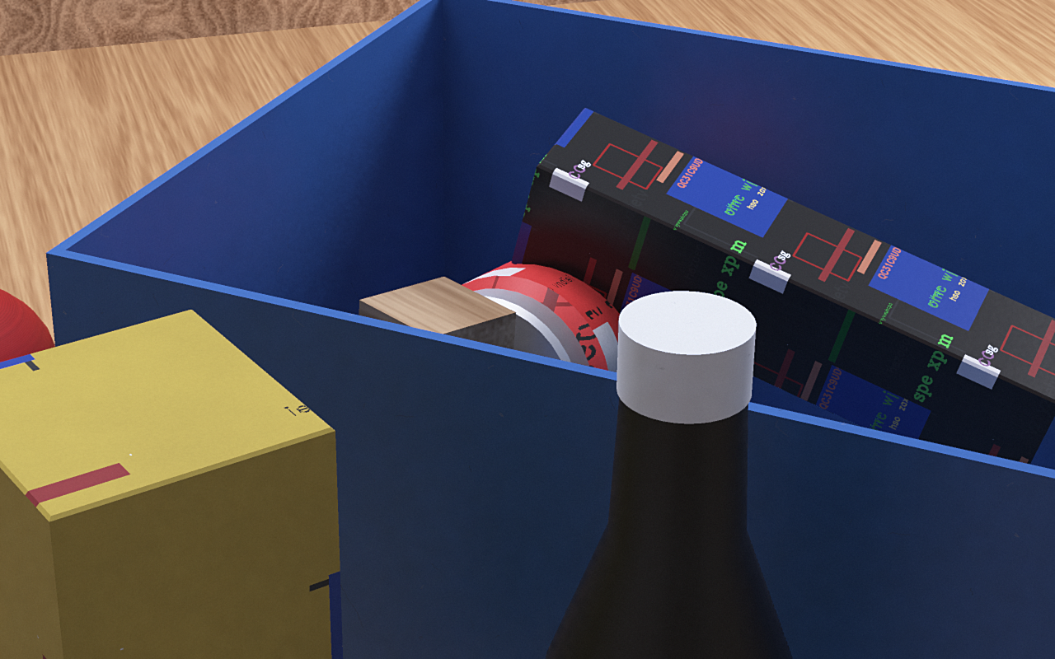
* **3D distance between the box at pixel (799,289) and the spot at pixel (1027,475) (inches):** 6
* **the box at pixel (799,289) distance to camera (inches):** 28
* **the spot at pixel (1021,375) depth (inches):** 27
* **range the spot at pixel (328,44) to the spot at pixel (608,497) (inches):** 29
